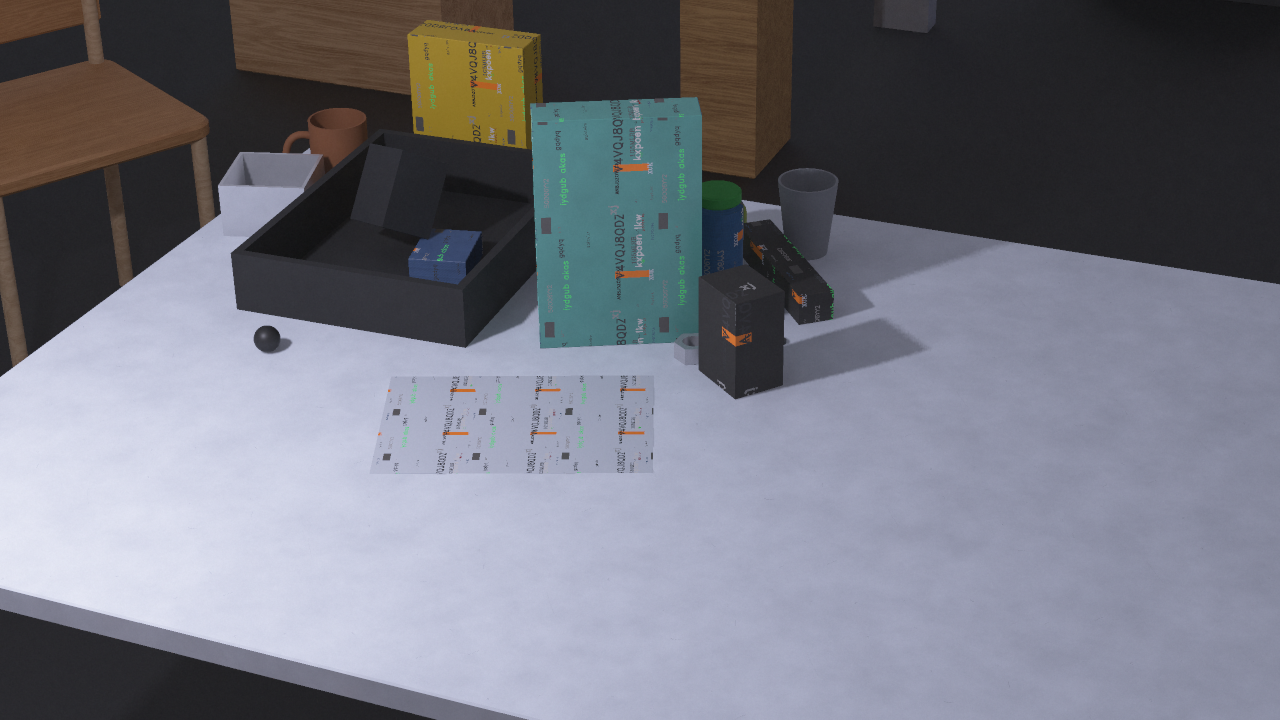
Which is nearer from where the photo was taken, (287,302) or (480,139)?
(287,302)

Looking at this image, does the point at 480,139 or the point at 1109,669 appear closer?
the point at 1109,669

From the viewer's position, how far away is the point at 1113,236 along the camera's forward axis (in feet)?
14.685

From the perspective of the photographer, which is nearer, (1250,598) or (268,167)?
(1250,598)

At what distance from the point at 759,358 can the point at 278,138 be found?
2733 millimetres

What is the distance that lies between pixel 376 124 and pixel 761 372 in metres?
2.730

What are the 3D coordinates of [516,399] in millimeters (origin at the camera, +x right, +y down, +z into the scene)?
(-137, 44, 2465)

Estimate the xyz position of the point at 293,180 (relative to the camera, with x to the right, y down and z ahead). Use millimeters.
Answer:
(-454, -235, 2915)

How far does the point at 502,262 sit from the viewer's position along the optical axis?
2639mm

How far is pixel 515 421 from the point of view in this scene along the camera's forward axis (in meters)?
2.423

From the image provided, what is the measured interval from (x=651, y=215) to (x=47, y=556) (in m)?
0.758

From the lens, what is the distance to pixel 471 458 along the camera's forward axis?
235.5 centimetres

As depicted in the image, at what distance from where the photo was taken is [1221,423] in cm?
240.2

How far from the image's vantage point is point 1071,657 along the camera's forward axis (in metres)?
2.034

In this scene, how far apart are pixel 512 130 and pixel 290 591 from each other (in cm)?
96.0

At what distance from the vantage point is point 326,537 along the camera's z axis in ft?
7.300

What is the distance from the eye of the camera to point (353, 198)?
113.83 inches
